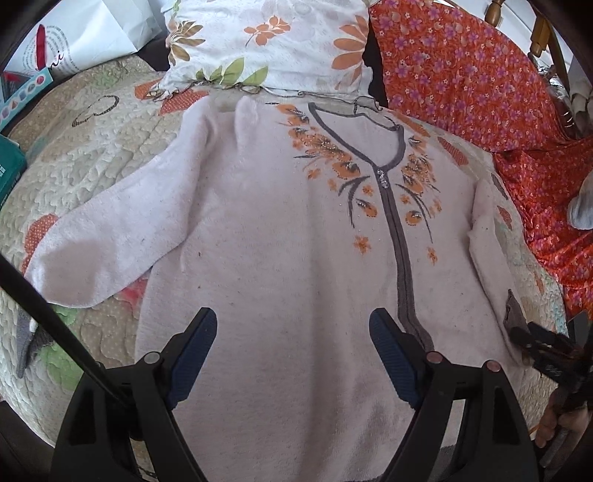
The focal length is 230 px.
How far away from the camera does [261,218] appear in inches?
8.03

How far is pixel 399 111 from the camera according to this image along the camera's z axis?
45.1 cm

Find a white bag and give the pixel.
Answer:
(81, 33)

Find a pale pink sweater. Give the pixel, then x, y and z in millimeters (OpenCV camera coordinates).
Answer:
(281, 237), at (-10, -9, 196)

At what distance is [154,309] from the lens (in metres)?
0.14

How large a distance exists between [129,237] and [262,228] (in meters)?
0.12

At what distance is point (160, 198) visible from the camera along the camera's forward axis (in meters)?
0.18

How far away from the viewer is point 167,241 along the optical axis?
0.569 ft

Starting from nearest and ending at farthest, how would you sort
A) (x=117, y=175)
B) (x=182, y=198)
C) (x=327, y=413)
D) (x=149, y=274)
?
(x=327, y=413), (x=149, y=274), (x=182, y=198), (x=117, y=175)

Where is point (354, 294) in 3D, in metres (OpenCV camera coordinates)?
(0.049, 0.037, 0.177)

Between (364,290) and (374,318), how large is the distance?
8.2cm

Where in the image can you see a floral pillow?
(267, 40)

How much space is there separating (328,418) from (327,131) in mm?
335

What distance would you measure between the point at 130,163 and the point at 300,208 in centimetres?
21.5

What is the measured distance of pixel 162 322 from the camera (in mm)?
137

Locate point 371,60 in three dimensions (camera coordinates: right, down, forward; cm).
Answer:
(17.0, -40.7, 34.7)

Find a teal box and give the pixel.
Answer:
(9, 167)

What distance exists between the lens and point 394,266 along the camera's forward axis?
0.636 feet

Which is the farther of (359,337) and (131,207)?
(131,207)

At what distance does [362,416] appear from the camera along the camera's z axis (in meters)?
0.12
